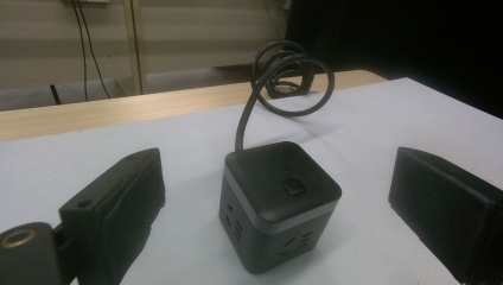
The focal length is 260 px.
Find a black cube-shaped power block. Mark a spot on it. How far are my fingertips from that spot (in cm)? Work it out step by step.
Where the fingertips would meet: at (273, 159), depth ≈ 11.4 cm
Black cube-shaped power block: at (280, 197), depth ≈ 14.6 cm
Ahead = object depth − fingertip depth = 14.6 − 11.4 = 3.2 cm
Right of the fingertips ≈ 0.7 cm
Down from the fingertips ≈ 2.4 cm
Distance = √(ahead² + right² + down²) = √(3.2² + 0.7² + 2.4²) = 4.1 cm
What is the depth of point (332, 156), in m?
0.282
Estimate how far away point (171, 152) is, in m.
0.249
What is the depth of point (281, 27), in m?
1.603
